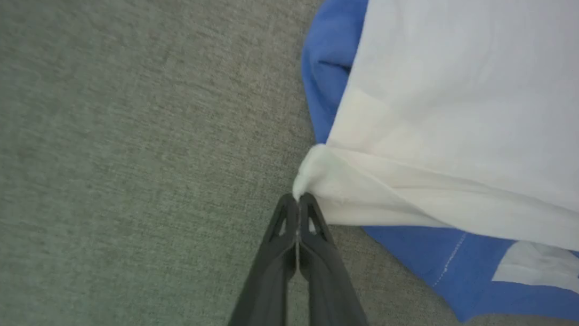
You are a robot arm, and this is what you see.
Q1. Range to the spot at pixel column 455, row 114? Roughly is fine. Reply in plain English.
A1. The depth is 5 in.

Q2. distance from camera to the garment at column 474, row 85? Roughly is fine. Reply in plain English.
A2. Approximately 5 in.

Q3. Find the distance between the spot at pixel column 200, row 319 and the camera. Roughly is fine. Reply in plain English.
A3. Somewhere near 4 in.

Q4. What distance is the blue sleeve at column 329, row 57 from the camera at? Roughly is fine. Reply in plain English.
A4. It's 4 in away.

